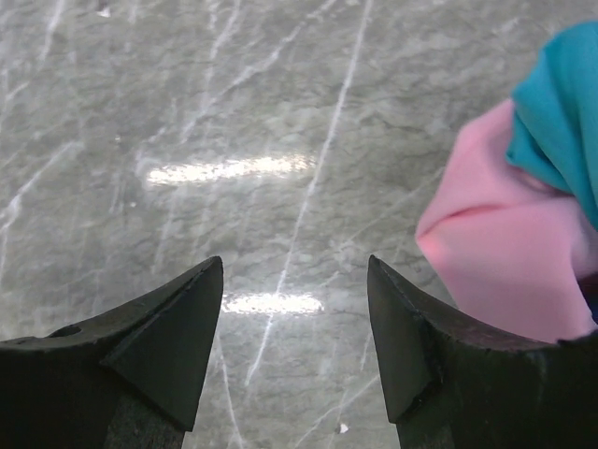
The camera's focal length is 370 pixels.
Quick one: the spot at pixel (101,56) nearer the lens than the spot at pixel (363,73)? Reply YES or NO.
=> NO.
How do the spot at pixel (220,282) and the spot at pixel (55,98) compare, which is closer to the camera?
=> The spot at pixel (220,282).
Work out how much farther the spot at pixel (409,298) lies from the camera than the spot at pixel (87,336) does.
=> ~2.7 centimetres.
